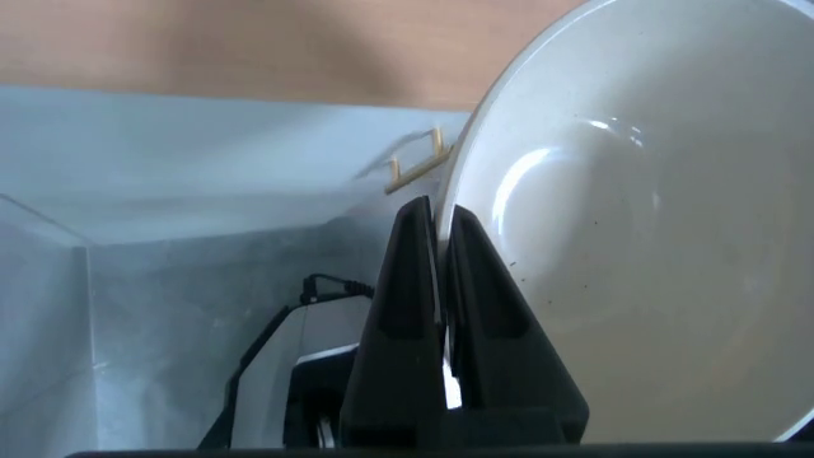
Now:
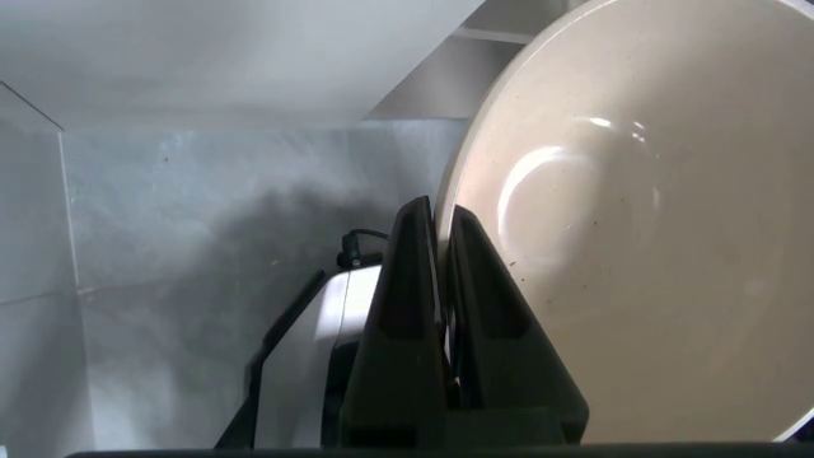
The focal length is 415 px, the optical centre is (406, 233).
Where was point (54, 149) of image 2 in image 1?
[82, 255]
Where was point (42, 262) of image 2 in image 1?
[73, 349]
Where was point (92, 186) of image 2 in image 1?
[109, 280]
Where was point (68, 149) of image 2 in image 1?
[91, 252]
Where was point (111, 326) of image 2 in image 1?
[118, 394]
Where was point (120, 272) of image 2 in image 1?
[128, 349]
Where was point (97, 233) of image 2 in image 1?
[111, 318]
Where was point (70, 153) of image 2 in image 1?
[93, 255]
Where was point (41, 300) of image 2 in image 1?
[71, 380]
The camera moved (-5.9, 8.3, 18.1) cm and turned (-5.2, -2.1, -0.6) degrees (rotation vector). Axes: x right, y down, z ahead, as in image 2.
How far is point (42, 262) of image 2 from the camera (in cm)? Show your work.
Same point in image 1: (73, 349)
Lens distortion: small
Without the rotation = (73, 349) rotated by (5.2, 2.1, 0.6) degrees = (103, 303)
Parallax in x = 103 - 42 = 61 px
Pixels from centre = 103 - 406 = -303 px
Depth = (focal length * move right - pixels from centre * move ahead) / parallax = (415 * (-5.9) - (-303) * 18.1) / 61 = (-2448.5 - (-5484.3)) / 61 = 3035.8 / 61 = 49.8 cm
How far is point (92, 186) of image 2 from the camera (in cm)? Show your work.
Same point in image 1: (109, 280)
Lens distortion: small
Without the rotation = (109, 280) rotated by (5.2, 2.1, 0.6) degrees = (133, 239)
Parallax in y = 239 - 186 = 53 px
Pixels from centre = 239 - 233 = 6 px
Depth = (focal length * move down - pixels from centre * move ahead) / parallax = (415 * 8.3 - 6 * 18.1) / 53 = (3444.5 - 108.6) / 53 = 3335.9 / 53 = 62.9 cm
